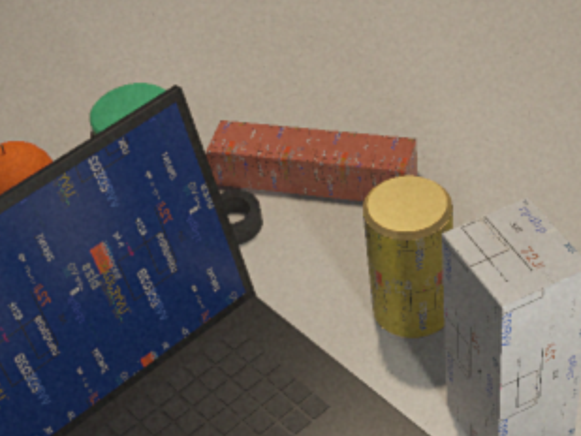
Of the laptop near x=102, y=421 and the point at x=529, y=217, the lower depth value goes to the point at x=529, y=217.
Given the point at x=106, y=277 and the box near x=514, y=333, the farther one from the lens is the point at x=106, y=277.
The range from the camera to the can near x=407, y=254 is 83.3cm.
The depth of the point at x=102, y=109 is 97.0cm.
